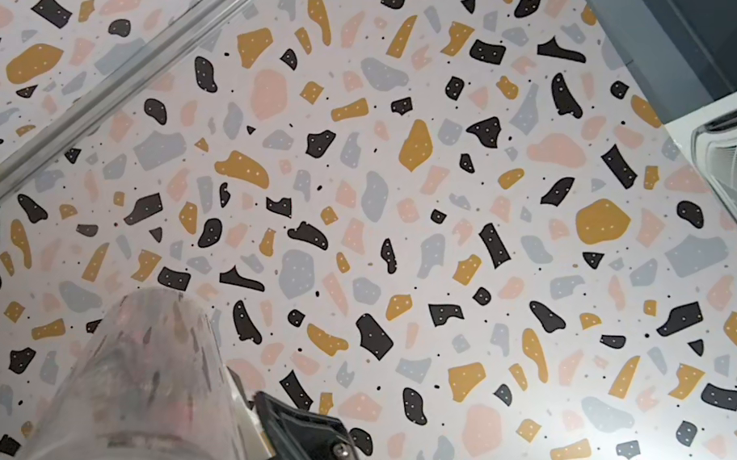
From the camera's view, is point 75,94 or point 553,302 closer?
point 75,94

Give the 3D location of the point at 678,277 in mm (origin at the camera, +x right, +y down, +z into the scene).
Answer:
(370, 57, 760)

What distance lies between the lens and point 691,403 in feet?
2.462

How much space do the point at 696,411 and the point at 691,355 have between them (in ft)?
0.209

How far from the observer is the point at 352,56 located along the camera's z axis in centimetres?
72.8

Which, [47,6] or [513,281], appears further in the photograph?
[513,281]

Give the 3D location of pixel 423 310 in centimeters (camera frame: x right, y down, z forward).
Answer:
(6.2, 9.9, 72.6)

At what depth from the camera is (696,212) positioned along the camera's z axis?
767 mm

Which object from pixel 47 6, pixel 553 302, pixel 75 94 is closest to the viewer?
pixel 47 6

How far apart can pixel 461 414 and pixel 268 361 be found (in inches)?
10.04

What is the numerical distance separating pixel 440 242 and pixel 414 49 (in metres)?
0.236

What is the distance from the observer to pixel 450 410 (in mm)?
723

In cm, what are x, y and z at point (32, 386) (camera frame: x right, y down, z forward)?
(-45.6, 19.9, 66.0)

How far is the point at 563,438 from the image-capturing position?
0.735 m

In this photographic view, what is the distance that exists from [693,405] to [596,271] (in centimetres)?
18.9

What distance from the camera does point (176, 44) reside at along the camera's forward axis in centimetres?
68.4

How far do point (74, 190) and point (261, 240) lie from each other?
263 millimetres

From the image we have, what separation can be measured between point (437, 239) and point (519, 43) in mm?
255

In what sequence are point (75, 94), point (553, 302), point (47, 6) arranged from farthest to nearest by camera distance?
1. point (553, 302)
2. point (75, 94)
3. point (47, 6)

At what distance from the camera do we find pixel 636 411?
74.4 cm

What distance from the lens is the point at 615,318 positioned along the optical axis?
75.0cm

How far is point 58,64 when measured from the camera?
0.581 metres

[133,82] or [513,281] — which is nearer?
[133,82]
